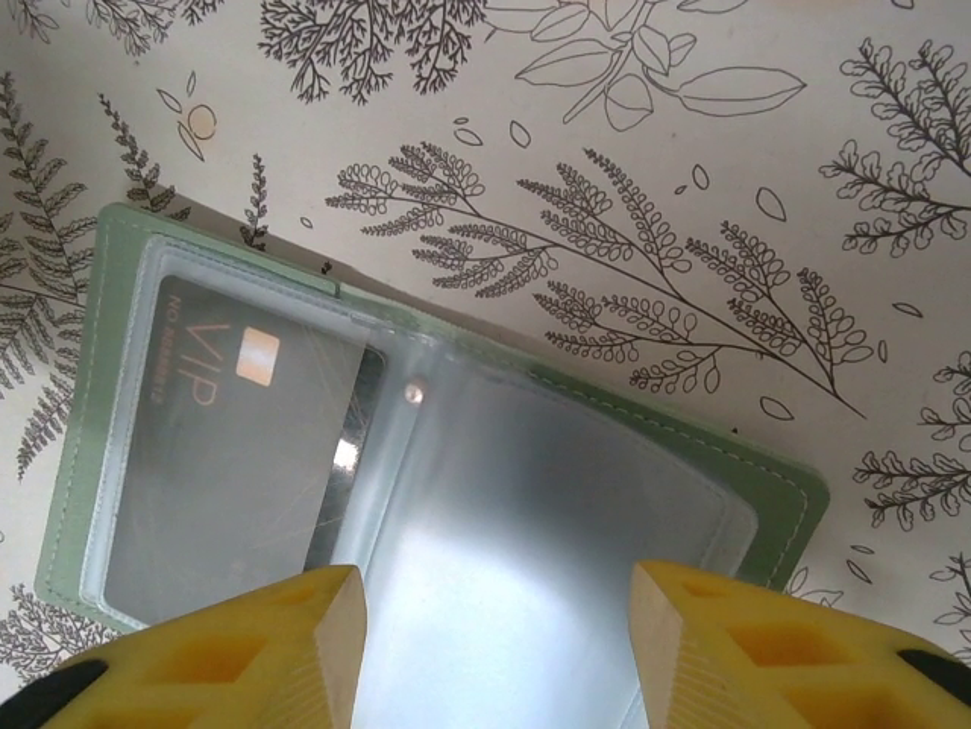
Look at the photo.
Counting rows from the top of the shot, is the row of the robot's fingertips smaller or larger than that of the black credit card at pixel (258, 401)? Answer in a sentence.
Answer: The row number is larger for the robot's fingertips.
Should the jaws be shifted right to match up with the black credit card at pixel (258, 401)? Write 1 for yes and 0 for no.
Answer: 0
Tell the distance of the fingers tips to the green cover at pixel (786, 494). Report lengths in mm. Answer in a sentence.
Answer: Measured at the fingertips, my distance to the green cover at pixel (786, 494) is 58 mm.
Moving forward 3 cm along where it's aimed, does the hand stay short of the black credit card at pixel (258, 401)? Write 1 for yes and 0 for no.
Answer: 1
